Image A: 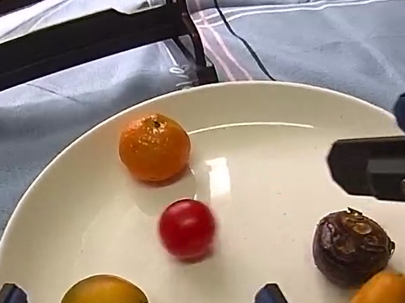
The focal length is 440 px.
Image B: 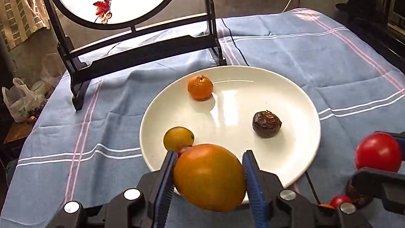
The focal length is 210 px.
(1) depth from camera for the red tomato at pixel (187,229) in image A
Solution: 8.4 inches
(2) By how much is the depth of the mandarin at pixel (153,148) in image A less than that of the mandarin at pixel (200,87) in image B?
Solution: 3.3 inches
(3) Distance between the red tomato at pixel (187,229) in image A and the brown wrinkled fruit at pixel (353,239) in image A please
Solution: 3.2 inches
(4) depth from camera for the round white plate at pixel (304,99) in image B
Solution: 11.5 inches
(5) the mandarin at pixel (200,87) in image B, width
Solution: 1.7 inches
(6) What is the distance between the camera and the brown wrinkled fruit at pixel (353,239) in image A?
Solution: 7.3 inches
